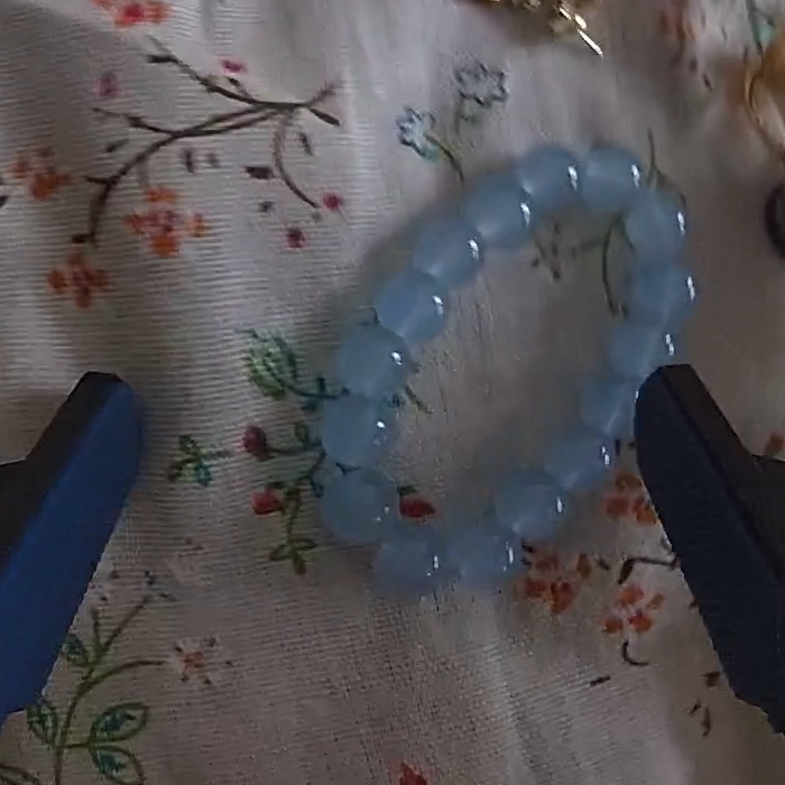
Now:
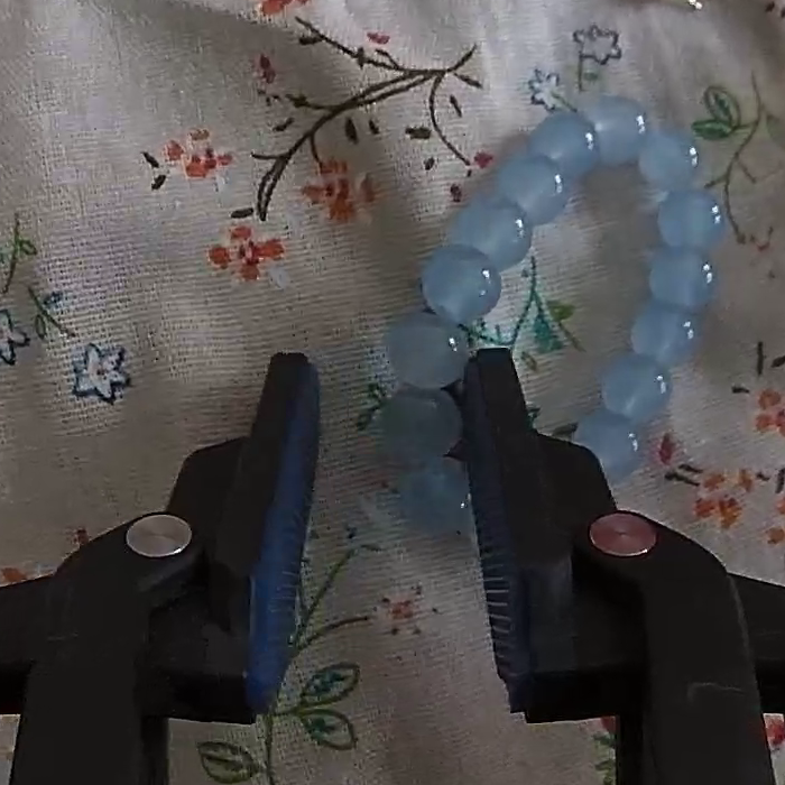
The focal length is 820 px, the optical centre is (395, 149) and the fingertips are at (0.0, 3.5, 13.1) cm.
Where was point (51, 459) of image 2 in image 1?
out of view
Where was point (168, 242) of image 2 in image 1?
[5, 263]
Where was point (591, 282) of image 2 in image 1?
[441, 340]
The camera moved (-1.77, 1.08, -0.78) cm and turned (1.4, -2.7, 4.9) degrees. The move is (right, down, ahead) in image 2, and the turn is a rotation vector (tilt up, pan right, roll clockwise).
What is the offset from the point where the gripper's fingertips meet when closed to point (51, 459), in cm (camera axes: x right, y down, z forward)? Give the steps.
Same point in image 1: out of view, so can't triangulate
Estimated depth: about 11.4 cm
Right of the camera: about -5.4 cm
Down from the camera: about 4.9 cm
From the fingertips = (right, down, depth) - fingertips = (-5.4, 4.9, 11.4) - (0.0, 3.5, 13.1) = (-5.4, 1.4, -1.7) cm
Would the fingertips close on that exact spot? no
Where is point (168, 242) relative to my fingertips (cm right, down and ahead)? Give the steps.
Same point in image 1: (5, 263)
Lens distortion: too large to triangulate
Estimated depth: about 12.6 cm
Right of the camera = (x - centre x) * depth / focal length = (168 - 395) * 12.6 / 820 = -3.5 cm
Down from the camera = (y - centre y) * depth / focal length = (242 - 149) * 12.6 / 820 = 1.4 cm
From the fingertips = (right, down, depth) - fingertips = (-3.5, 1.4, 12.6) - (0.0, 3.5, 13.1) = (-3.5, -2.1, -0.5) cm
Would the fingertips close on that exact spot? no
